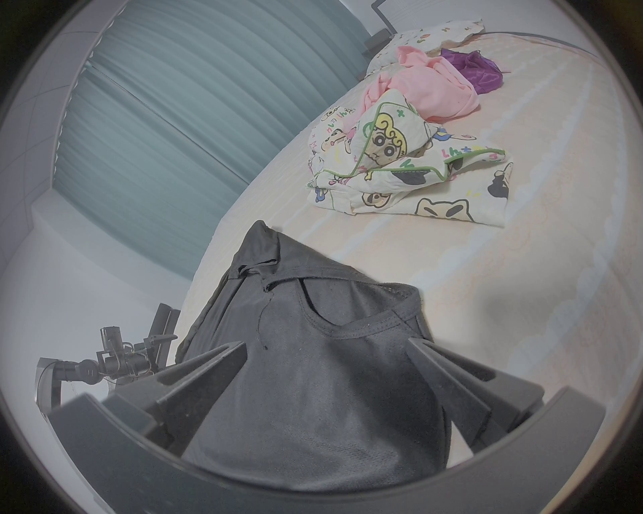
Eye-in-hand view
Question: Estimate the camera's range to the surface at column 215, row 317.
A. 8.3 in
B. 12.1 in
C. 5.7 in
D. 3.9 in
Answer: B. 12.1 in

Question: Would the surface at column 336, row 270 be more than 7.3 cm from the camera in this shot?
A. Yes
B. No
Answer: A. Yes

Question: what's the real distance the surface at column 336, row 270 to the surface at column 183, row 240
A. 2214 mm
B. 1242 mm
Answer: A. 2214 mm

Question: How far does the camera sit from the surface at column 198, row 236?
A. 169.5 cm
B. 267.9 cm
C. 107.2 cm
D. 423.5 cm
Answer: A. 169.5 cm

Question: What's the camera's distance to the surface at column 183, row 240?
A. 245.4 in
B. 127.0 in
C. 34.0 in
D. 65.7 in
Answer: D. 65.7 in

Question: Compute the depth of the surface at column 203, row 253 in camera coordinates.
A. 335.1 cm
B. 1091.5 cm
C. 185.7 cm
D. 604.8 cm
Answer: C. 185.7 cm

